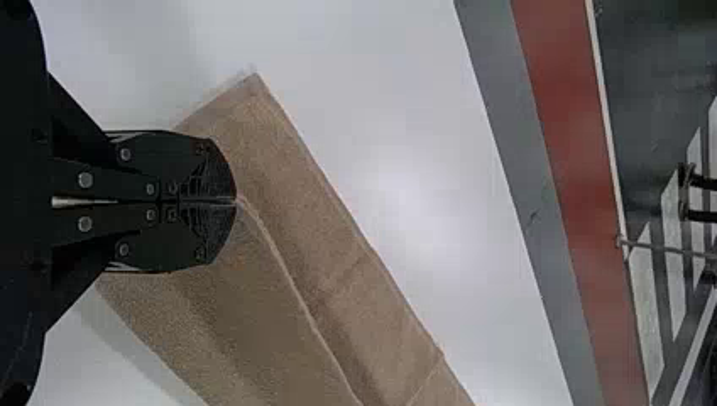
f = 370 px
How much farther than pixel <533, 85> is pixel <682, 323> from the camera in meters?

2.53 meters

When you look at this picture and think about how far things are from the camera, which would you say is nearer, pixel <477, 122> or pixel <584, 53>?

pixel <477, 122>

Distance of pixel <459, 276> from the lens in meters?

0.47 meters

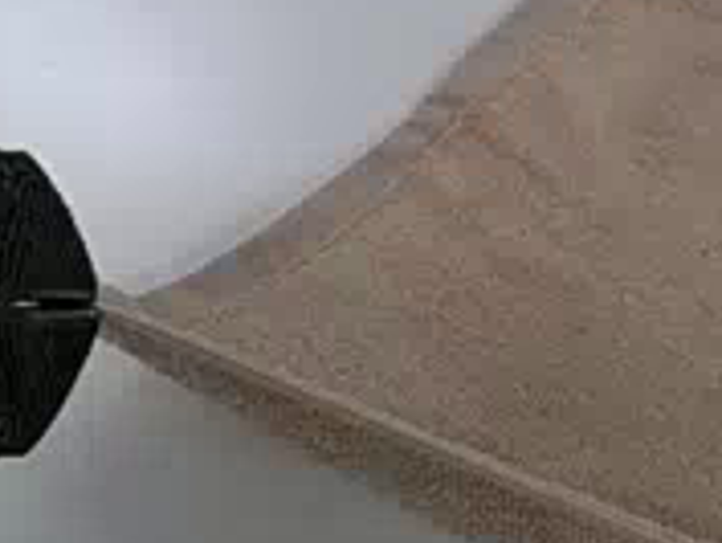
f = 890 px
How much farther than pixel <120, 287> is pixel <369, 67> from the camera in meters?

0.06 meters

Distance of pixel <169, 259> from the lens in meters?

0.27 meters

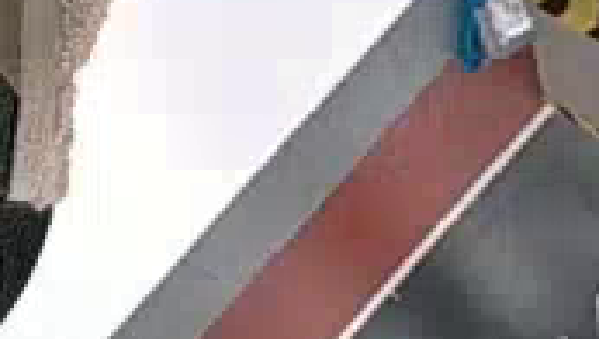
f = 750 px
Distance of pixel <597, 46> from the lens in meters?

2.32 meters

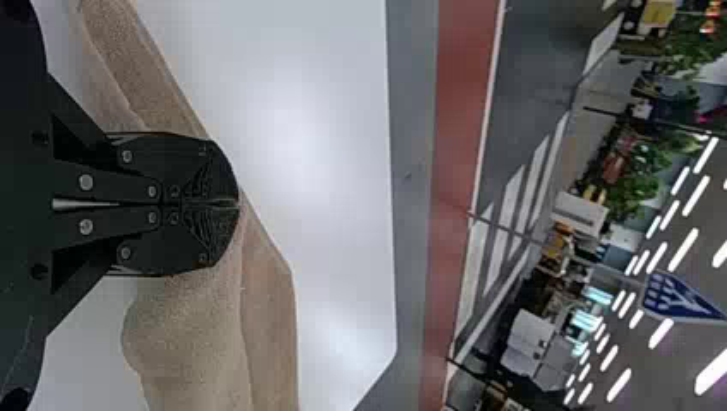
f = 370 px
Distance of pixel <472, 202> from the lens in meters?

3.68 meters

